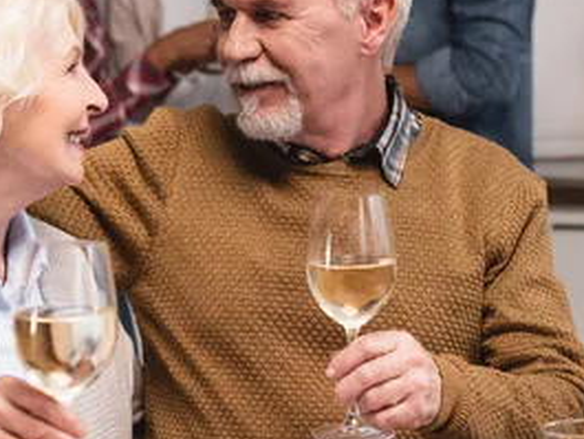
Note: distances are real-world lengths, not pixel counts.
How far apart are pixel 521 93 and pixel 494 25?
0.68 feet

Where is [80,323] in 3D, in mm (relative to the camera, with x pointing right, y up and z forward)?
(-161, -79, 1369)

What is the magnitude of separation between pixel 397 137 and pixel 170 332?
1.17 ft

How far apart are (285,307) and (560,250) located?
6.02ft

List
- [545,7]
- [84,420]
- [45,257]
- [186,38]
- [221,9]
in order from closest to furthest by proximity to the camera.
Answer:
[45,257] → [84,420] → [221,9] → [186,38] → [545,7]

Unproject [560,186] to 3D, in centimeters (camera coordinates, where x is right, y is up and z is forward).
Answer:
(57, 7, 381)

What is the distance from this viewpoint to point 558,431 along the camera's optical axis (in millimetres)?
1511

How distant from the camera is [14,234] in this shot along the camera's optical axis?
6.23ft

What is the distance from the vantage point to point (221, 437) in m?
2.04

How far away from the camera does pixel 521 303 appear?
2055 mm

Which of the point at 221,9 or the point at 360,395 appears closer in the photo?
the point at 360,395

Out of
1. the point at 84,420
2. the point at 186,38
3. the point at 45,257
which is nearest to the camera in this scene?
the point at 45,257

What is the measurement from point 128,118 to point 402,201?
1624 mm

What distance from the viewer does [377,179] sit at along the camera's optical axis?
2127 millimetres

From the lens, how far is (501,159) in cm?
216

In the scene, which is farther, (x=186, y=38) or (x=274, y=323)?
(x=186, y=38)

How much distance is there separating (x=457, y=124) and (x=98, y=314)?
2.01 metres

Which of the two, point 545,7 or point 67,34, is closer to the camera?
point 67,34

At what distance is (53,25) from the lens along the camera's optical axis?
181 cm

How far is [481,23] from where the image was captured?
127 inches

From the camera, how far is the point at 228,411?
2047 mm

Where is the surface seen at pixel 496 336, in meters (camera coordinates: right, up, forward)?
(0.23, -0.13, 2.06)

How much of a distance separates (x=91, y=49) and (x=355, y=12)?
1.59 m
